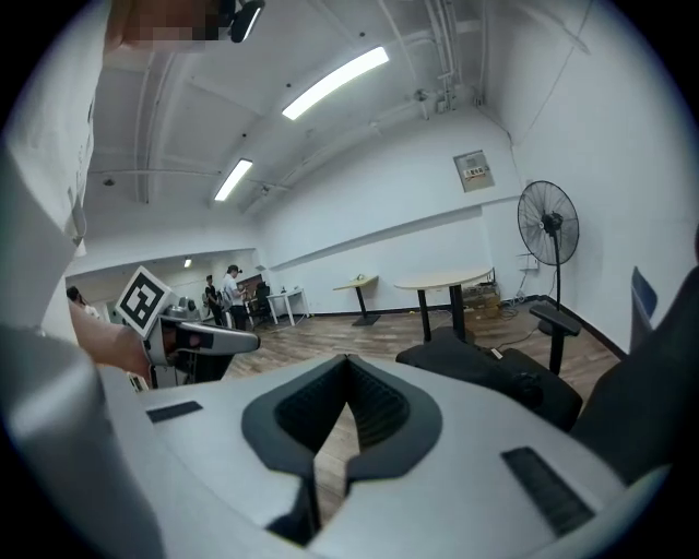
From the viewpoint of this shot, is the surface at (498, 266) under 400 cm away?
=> Yes.
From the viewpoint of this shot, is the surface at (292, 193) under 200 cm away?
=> No.
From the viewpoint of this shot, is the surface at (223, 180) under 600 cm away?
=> Yes.
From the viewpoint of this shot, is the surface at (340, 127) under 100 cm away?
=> No.
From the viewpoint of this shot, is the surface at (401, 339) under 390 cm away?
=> Yes.
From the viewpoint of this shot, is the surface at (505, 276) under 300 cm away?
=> Yes.
